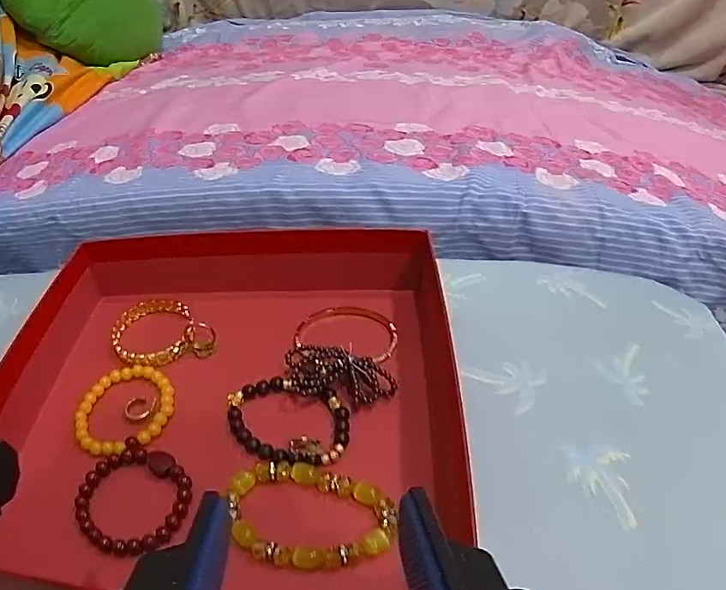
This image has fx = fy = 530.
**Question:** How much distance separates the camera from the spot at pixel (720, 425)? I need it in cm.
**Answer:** 26.8 cm

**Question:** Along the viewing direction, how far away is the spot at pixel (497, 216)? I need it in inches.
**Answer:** 16.4 in

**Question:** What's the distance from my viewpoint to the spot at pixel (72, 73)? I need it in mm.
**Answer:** 691 mm

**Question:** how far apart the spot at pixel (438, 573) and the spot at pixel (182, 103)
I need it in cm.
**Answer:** 65.3 cm

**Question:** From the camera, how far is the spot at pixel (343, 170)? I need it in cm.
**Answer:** 44.6 cm

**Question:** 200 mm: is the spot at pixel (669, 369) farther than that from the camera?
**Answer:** Yes

